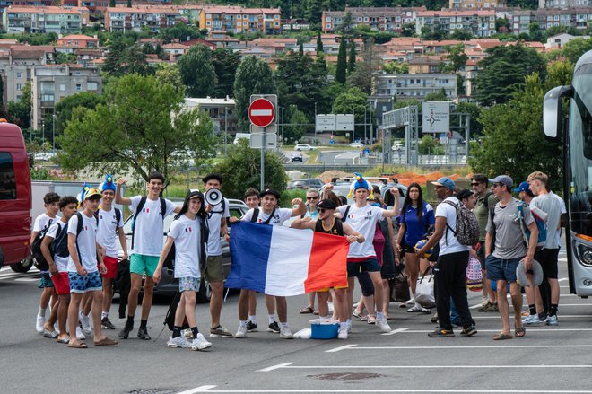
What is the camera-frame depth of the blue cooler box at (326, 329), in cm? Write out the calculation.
Opposite edges: (309, 328), (339, 328)
True size across the line of sight: about 34.8 cm
Size in the image = 339 - 309 = 30 px
Focal length: about 1230 px
Depth = focal length * true size / size in the image = 1230 * 34.8 / 30 = 1426.8 cm
